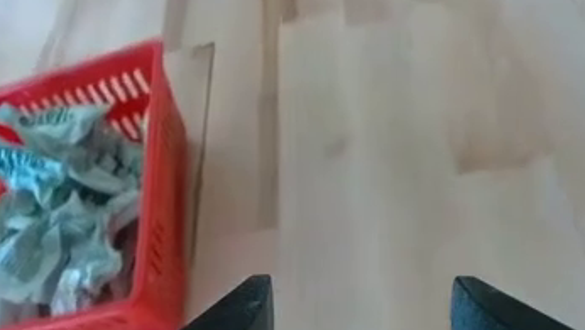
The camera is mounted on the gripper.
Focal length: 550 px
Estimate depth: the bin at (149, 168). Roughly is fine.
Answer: Approximately 23 cm.
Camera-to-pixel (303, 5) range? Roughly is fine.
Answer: 37 cm or so.
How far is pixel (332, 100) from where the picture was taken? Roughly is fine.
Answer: Maybe 31 cm.
